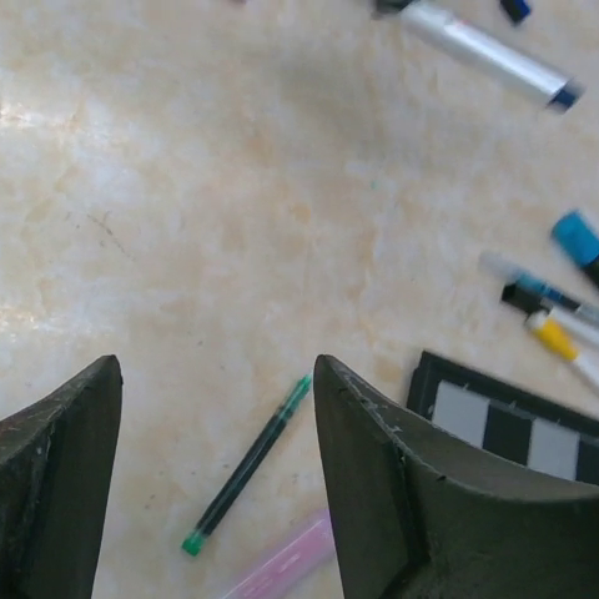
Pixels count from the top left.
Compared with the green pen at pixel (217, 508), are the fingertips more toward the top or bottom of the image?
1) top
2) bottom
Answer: 1) top
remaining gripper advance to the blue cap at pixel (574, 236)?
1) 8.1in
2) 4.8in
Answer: 1) 8.1in
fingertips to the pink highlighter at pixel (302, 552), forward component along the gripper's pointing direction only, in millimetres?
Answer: 7mm.
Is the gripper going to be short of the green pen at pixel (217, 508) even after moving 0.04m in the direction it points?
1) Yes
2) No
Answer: 2) No
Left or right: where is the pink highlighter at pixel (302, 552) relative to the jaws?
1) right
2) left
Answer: 1) right
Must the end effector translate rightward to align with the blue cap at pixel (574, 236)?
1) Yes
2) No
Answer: 1) Yes
